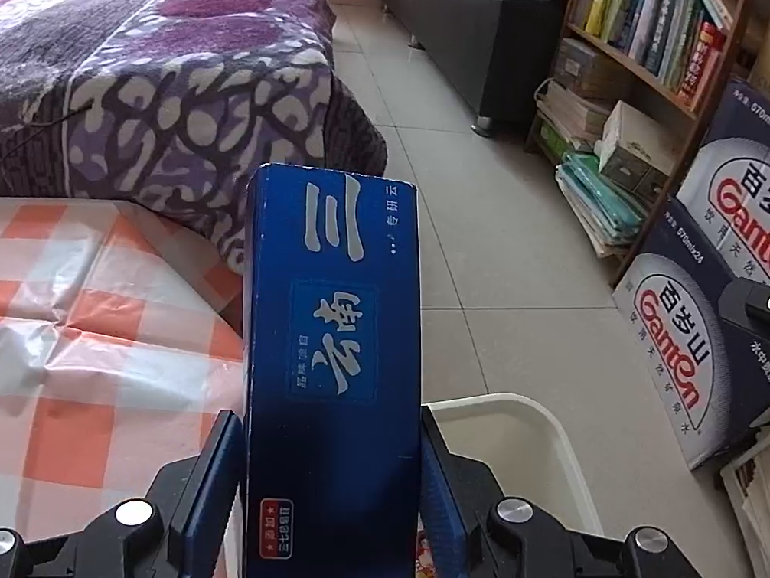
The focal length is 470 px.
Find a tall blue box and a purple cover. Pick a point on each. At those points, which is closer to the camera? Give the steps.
Tall blue box: at (331, 275), depth ≈ 10.8 cm
Purple cover: at (152, 85), depth ≈ 41.7 cm
Compare the depths: 10.8 < 41.7
Closer: tall blue box
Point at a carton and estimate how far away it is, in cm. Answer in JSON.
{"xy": [714, 375], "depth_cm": 49.7}
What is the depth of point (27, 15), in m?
0.662
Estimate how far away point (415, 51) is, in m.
1.545
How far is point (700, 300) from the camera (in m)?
0.529
